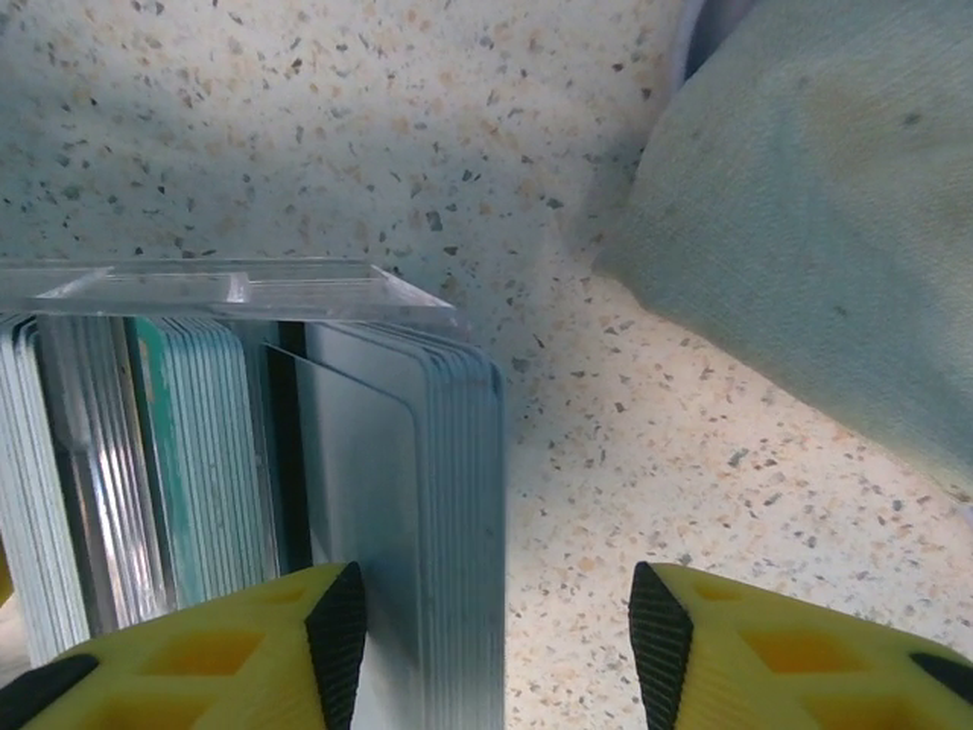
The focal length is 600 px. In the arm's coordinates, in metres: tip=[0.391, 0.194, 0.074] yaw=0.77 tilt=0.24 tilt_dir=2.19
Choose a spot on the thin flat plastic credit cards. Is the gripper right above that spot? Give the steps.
Thin flat plastic credit cards: at (403, 502)
Spot straight below the gripper: (497, 592)
Gap right in the picture ≈ -0.012 m
Gap up in the picture ≈ 0.020 m
Picture right, in the arm's axes = (cos(yaw), sin(yaw)) = (cos(0.77), sin(0.77)) = (0.718, 0.696)
Picture up, in the arm's axes = (-sin(yaw), cos(yaw)) = (-0.696, 0.718)
Move = gap right × picture right + gap up × picture up = -0.012 × (0.718, 0.696) + 0.020 × (-0.696, 0.718) = (-0.023, 0.006) m
Target = tip + move = (0.391, 0.194) + (-0.023, 0.006) = (0.368, 0.200) m
Length of the move = √((-0.023)² + 0.006²) = 0.024 m
Lined up (within 0.02 m)? 0.024 ≥ 0.02, so no
